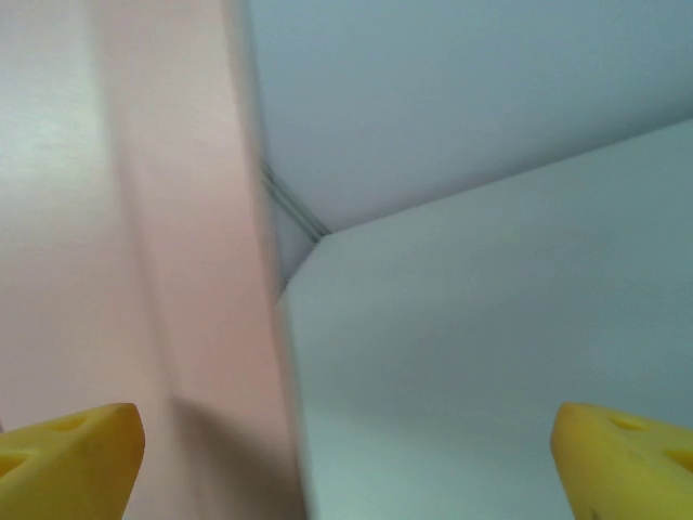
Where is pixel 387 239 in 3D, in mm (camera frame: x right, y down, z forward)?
(68, -35, 750)

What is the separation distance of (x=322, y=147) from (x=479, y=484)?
0.660m

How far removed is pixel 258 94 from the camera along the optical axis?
795 millimetres

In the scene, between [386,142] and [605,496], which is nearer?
[605,496]

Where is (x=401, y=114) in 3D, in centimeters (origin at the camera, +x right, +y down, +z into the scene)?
(8.3, -23.1, 67.2)

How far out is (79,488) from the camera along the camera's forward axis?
72 mm

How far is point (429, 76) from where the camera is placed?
0.596 m

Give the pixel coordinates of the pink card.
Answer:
[130, 216]

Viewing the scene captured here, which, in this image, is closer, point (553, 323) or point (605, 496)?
point (605, 496)

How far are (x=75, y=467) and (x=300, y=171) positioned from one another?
2.897 feet

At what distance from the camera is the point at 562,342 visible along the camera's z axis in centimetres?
35.3

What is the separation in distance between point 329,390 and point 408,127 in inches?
16.76

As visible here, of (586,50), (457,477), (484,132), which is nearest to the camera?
(457,477)

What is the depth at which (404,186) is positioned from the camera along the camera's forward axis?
79.6cm

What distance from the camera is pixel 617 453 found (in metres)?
0.073

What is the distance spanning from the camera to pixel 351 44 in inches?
24.23

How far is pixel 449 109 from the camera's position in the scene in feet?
2.043

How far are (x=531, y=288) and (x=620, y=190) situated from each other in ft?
0.469
